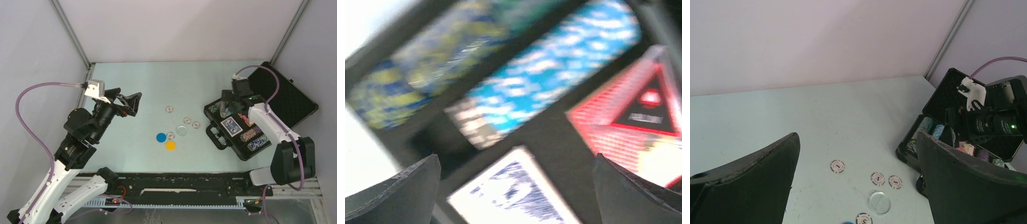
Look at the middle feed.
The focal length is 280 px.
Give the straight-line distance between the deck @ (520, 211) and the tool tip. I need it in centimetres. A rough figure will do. 7
